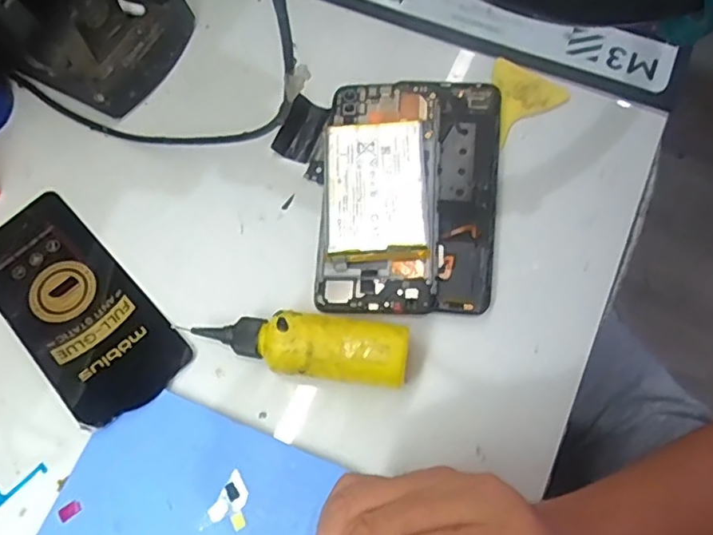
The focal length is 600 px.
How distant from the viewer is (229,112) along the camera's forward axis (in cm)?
40.6

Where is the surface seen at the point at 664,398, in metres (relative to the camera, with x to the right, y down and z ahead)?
(0.275, 0.116, 0.523)

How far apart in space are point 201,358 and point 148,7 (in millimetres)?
264

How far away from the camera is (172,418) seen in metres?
0.340

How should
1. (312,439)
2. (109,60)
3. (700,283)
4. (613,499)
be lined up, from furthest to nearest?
(700,283)
(109,60)
(312,439)
(613,499)

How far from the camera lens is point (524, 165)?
15.15 inches

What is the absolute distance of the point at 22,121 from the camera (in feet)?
1.406

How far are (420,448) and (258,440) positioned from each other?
9.1 centimetres

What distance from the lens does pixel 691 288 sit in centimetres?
116.8

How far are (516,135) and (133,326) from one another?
0.273 m

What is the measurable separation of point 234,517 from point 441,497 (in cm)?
13.5

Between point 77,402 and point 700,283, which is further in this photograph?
point 700,283

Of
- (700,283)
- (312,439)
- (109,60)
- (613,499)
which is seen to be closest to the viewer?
(613,499)

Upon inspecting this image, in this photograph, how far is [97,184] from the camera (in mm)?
405

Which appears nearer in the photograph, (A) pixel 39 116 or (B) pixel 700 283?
(A) pixel 39 116

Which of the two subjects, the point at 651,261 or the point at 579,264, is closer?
the point at 579,264

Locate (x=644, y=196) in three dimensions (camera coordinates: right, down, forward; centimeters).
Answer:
(18.7, -4.6, 38.0)

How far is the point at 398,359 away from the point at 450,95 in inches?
7.67

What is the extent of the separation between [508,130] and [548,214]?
0.067 meters

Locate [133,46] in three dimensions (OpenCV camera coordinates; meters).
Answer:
(-0.153, -0.152, 0.420)

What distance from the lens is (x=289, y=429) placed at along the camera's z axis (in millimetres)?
342

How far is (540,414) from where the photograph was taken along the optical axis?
13.29 inches

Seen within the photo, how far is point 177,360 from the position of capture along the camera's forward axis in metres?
0.357
